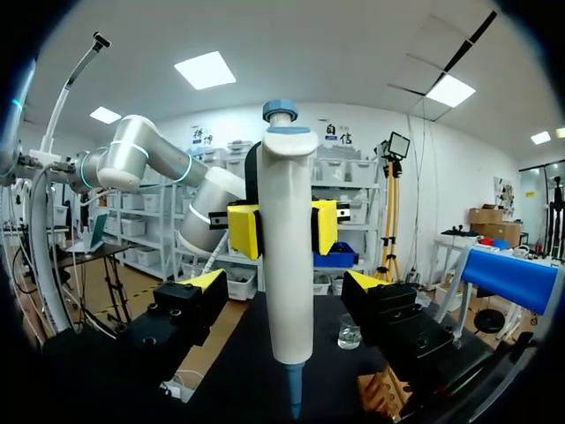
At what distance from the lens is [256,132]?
8.002ft

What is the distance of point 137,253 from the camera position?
84.62 inches

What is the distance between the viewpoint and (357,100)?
7.091ft

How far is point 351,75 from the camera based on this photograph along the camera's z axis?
1.668 metres

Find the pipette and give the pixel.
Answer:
(287, 177)

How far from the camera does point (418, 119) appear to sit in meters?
2.182

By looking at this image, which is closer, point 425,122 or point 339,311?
point 339,311

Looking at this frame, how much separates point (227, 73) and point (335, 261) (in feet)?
7.801

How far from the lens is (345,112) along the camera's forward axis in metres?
2.306

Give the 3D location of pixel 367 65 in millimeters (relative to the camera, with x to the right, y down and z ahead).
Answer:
(879, -1517, 1440)

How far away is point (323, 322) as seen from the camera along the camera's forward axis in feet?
1.568

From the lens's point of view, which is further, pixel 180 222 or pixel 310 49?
pixel 180 222

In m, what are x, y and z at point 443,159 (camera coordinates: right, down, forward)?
(2.534, -0.757, 2.127)

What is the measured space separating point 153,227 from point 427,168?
14.728 feet

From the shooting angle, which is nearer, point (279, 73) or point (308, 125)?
point (279, 73)

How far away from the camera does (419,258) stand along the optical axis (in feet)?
7.046

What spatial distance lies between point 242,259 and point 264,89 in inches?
83.51

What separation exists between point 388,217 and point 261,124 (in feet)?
6.631
